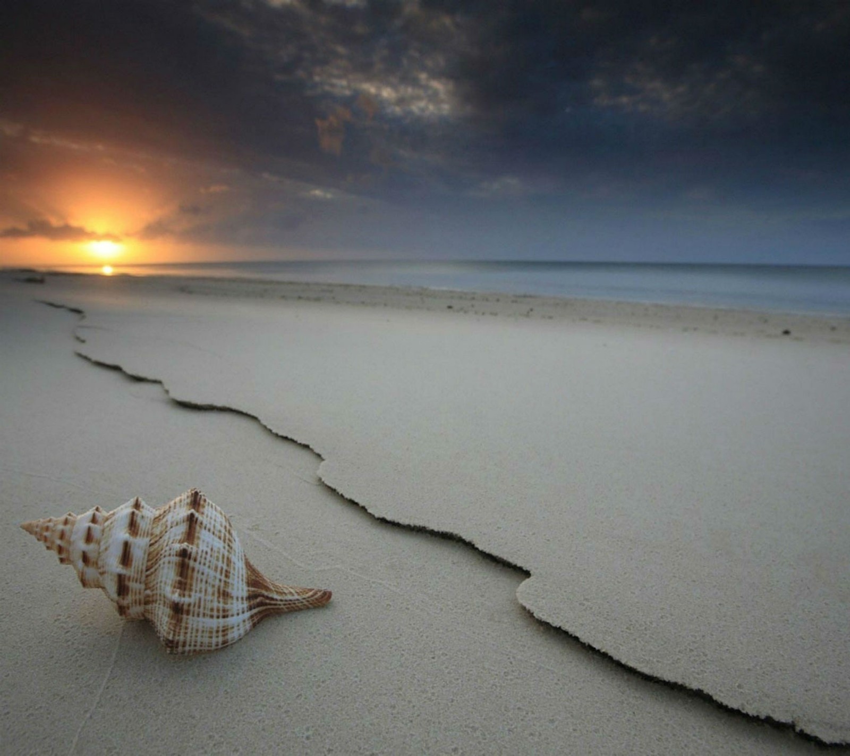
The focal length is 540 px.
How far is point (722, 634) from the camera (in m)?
0.215
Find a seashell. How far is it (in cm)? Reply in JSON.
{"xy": [172, 570], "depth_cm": 19.3}
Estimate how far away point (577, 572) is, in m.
0.246
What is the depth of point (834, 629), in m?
0.219
